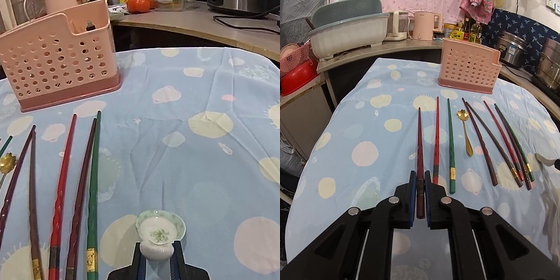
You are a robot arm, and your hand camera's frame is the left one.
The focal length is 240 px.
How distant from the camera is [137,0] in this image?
2.706 ft

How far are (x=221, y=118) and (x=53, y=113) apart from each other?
24.3cm

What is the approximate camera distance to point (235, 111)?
28.2 centimetres

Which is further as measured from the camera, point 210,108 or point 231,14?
point 231,14

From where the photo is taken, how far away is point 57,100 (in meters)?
0.379

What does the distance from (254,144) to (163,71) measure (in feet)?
0.716

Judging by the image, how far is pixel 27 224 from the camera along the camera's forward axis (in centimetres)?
20.0

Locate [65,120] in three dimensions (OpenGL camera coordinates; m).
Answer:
(-0.106, 0.031, -0.327)

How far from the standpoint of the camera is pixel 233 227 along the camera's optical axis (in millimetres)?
167

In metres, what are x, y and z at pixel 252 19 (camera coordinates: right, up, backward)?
(0.379, 0.457, -0.711)

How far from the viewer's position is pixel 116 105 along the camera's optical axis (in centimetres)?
33.3

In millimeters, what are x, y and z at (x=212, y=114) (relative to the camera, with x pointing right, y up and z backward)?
(87, 34, -282)

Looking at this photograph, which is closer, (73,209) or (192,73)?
(73,209)

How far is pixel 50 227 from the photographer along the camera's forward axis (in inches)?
7.65

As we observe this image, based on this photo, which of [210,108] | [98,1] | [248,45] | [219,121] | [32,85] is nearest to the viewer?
[219,121]

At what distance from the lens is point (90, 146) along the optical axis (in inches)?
10.62

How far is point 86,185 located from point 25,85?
9.48 inches

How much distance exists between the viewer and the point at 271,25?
2.153 ft

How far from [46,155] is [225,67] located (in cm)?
30.8

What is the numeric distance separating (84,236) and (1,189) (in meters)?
0.135

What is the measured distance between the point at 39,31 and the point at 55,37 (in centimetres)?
2.8

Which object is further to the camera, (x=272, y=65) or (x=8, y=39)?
(x=272, y=65)

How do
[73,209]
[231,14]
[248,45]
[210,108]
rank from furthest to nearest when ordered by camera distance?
[231,14], [248,45], [210,108], [73,209]
